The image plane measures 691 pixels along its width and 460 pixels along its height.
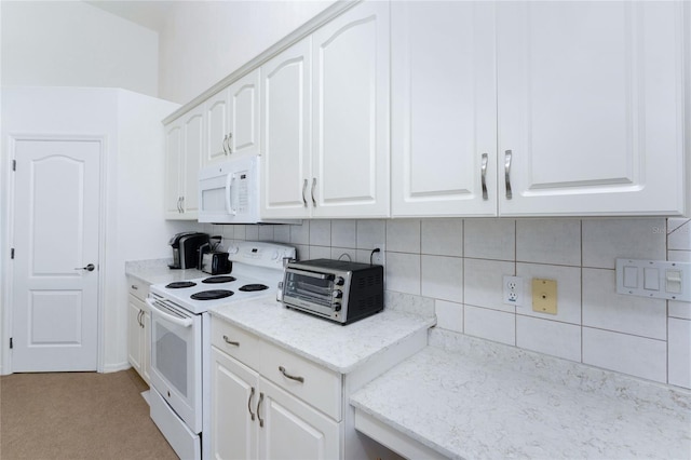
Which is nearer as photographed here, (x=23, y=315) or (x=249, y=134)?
(x=249, y=134)

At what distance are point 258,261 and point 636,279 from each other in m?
1.90

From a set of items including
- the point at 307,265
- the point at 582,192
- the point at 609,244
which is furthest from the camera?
the point at 307,265

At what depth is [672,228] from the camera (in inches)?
36.4

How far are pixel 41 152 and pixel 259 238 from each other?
2.06 m

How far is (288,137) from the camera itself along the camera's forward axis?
162 centimetres

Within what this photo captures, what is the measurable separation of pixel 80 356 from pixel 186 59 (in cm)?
296

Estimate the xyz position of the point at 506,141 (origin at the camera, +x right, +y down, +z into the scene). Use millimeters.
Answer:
(458, -250, 917)

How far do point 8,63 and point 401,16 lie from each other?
3686 millimetres

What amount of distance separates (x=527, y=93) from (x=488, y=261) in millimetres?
640

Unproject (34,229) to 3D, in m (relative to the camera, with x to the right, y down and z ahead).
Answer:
(-2.62, 0.00, 2.72)

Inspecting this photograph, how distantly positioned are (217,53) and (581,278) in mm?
3238

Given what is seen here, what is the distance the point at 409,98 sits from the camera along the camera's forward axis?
1132mm

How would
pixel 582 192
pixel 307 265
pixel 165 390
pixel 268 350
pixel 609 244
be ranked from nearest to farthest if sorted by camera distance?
pixel 582 192 → pixel 609 244 → pixel 268 350 → pixel 307 265 → pixel 165 390

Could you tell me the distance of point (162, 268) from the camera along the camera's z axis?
2939 mm

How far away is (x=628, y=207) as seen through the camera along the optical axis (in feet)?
2.45

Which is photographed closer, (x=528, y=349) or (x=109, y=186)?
(x=528, y=349)

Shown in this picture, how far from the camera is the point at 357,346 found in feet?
3.76

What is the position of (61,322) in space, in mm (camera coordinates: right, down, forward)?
(-2445, 793, 2775)

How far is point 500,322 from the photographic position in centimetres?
125

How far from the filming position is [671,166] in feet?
2.31

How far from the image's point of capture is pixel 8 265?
2684mm
